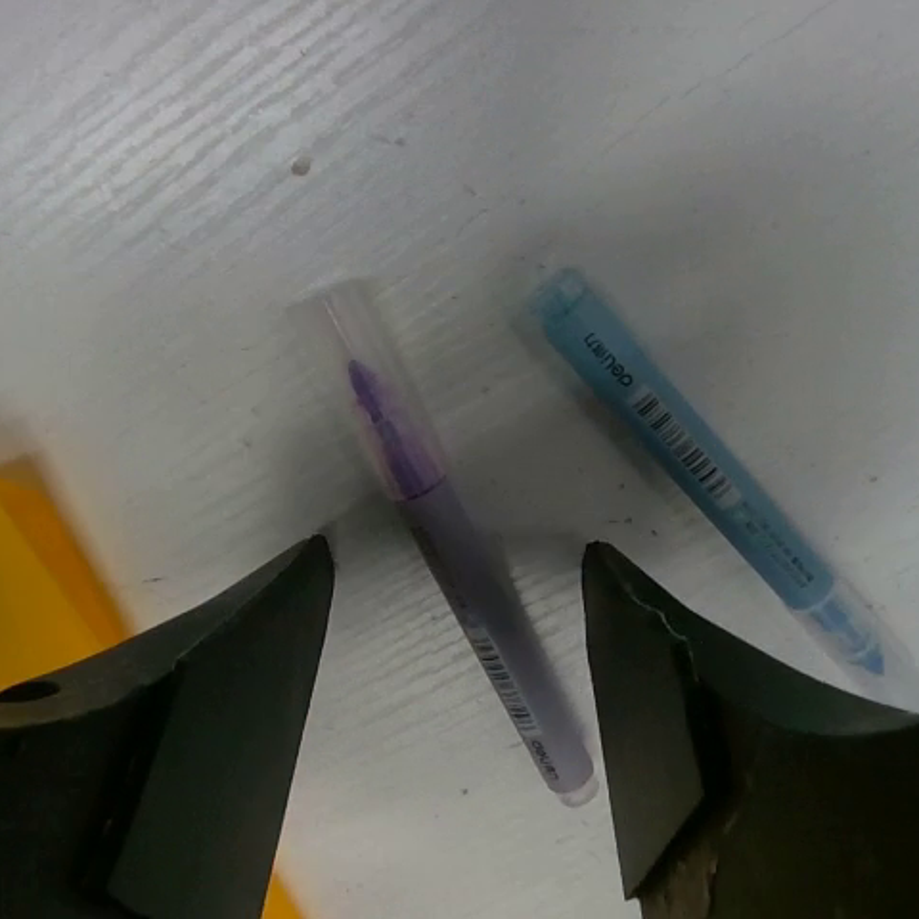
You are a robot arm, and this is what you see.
For a robot that picked up the white barcode label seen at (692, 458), which way would it carry it to reach the purple pen seen at (471, 575), left or right in the frame?
left
is the purple pen seen at (471, 575) down or up from the blue pen seen at (582, 326) in the frame
down
is the blue pen seen at (582, 326) less than 0.026 metres across
yes
